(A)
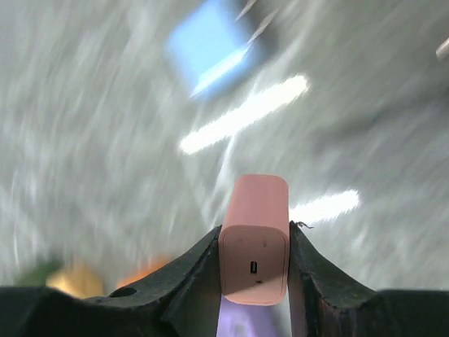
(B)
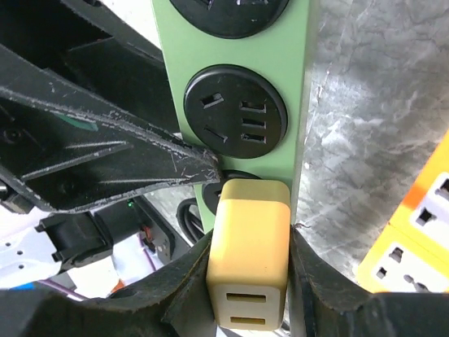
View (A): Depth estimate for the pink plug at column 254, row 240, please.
Approximately 12.0 cm

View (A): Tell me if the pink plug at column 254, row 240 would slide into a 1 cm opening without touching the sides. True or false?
False

